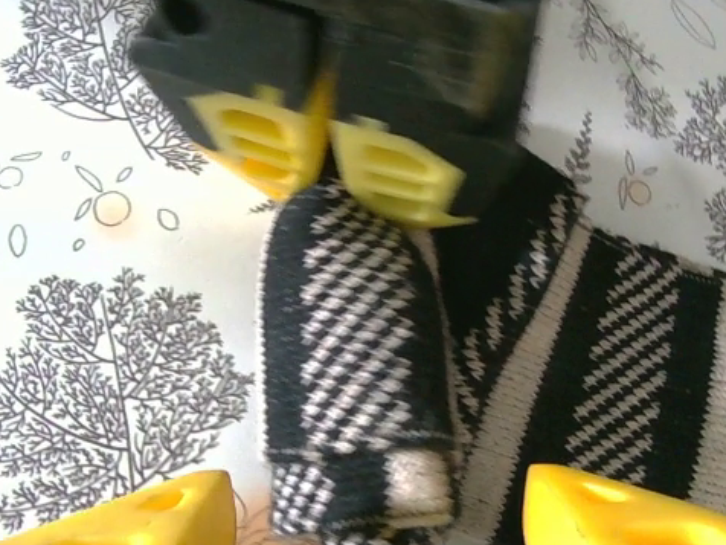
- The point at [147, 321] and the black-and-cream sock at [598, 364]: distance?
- around 0.108 m
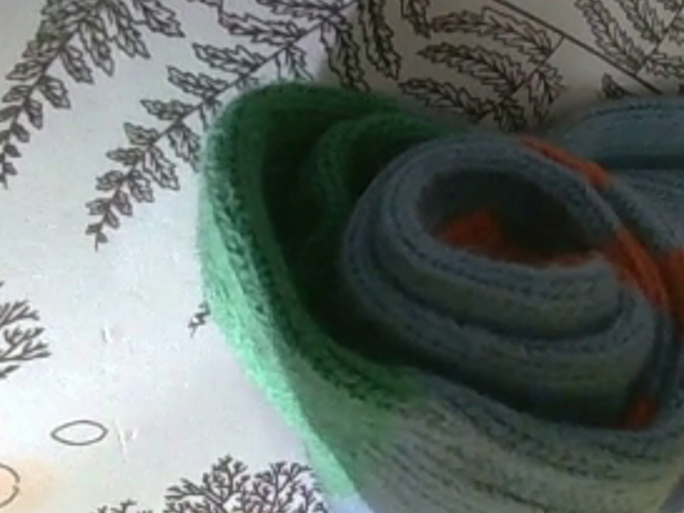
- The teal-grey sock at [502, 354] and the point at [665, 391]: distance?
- around 0.020 m
